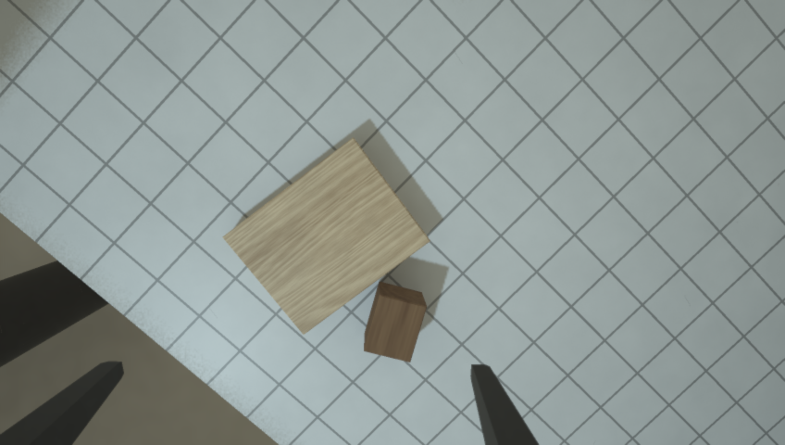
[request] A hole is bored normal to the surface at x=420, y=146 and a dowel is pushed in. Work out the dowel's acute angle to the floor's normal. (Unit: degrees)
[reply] 0
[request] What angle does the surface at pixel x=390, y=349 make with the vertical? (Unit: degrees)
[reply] 90
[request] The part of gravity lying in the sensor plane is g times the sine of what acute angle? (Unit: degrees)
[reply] 9
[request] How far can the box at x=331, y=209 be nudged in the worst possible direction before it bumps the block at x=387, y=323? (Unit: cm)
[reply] 0.6
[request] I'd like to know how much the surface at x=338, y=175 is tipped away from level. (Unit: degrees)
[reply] 0
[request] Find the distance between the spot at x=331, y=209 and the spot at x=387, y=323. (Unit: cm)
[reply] 9.2
